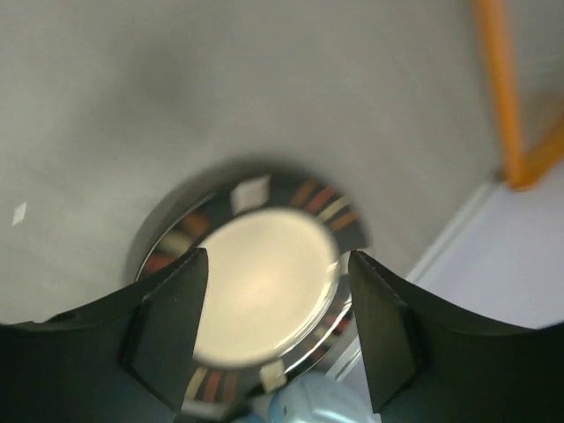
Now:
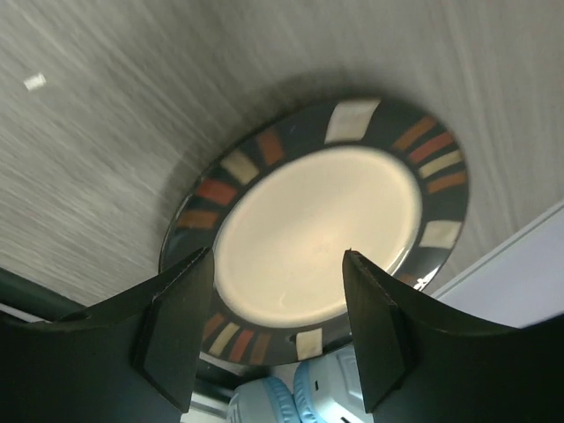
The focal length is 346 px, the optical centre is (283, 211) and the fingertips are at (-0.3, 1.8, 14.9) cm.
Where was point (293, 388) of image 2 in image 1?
[268, 418]
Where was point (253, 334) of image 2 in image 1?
[221, 374]
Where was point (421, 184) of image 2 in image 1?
[326, 226]
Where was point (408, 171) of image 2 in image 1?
[311, 218]
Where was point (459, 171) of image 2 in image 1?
[348, 212]
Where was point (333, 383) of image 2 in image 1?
[297, 405]
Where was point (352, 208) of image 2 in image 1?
[275, 255]
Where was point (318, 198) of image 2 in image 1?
[245, 253]
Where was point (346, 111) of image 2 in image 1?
[246, 187]
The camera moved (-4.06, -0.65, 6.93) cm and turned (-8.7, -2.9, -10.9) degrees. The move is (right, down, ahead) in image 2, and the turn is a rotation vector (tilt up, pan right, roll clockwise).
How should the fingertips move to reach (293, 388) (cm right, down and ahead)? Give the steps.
Match in image 1: (268, 418)
Lens distortion: small
Corrected for the turn = (268, 418) rotated by (8.7, 2.9, 10.9) degrees = (255, 348)
Disparity in y = 348 - 388 = -40 px
Pixels from centre = 348 - 211 = 137 px
Depth = (focal length × move down - pixels from centre × move ahead) / disparity = (346 × (-0.65) - 137 × 6.93) / (-40) = (-224.9 - 949.41) / (-40) = -1174.31 / (-40) = 29.4 cm
Right of the camera ≈ 0.9 cm
Down from the camera ≈ 15.2 cm
From the fingertips = (right, down, depth) - fingertips = (0.9, 15.2, 29.4) - (-0.3, 1.8, 14.9) = (1.2, 13.4, 14.5) cm
Between the fingers? no
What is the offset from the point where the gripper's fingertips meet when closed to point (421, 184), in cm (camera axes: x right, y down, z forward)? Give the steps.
Match in image 1: (326, 226)
Lens distortion: small
Corrected for the turn = (326, 226) rotated by (8.7, 2.9, 10.9) degrees = (345, 183)
Disparity in x = 345 - 421 = -76 px
Pixels from centre = 345 - 283 = 62 px
Depth = (focal length × move right - pixels from centre × move ahead) / disparity = (346 × (-4.06) - 62 × 6.93) / (-76) = (-1404.76 - 429.66) / (-76) = -1834.42 / (-76) = 24.1 cm
Right of the camera = (x - centre x) × depth / focal length = (421 - 283) × 24.1 / 346 = 9.6 cm
Down from the camera = (y - centre y) × depth / focal length = (184 - 211) × 24.1 / 346 = -1.9 cm
From the fingertips = (right, down, depth) - fingertips = (9.6, -1.9, 24.1) - (-0.3, 1.8, 14.9) = (9.9, -3.7, 9.2) cm
Between the fingers? no
